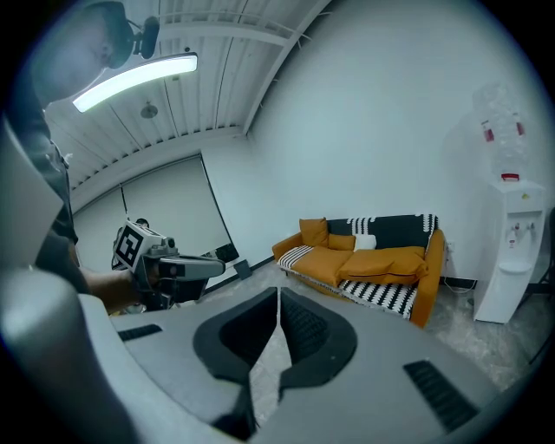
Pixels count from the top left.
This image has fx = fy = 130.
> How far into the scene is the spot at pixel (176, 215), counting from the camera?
2.05 meters
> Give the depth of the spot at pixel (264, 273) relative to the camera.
2.21 meters
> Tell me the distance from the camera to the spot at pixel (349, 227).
1.29 meters
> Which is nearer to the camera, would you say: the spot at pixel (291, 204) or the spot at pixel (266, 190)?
The spot at pixel (291, 204)
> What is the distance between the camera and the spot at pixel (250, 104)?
1.79 meters
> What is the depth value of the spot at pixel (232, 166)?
2.36 meters
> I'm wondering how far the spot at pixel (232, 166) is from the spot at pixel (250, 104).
1.19 meters
